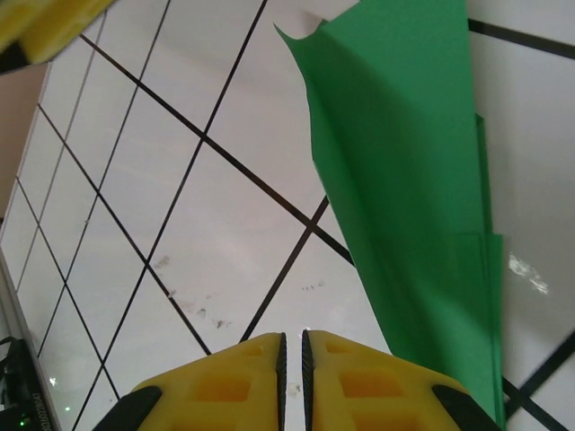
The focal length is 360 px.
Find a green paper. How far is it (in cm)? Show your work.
Pixel: (398, 143)
Edge pixels: (340, 226), (489, 204)
Apparent size = √((489 - 340)² + (226 - 204)²) = 151 px
Real size ≈ 5.7 cm
Depth = focal length × real size / apparent size = 360 × 5.7 / 151 = 13.6 cm
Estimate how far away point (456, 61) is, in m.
0.130
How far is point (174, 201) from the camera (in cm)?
23.6
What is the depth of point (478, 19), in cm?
12.9
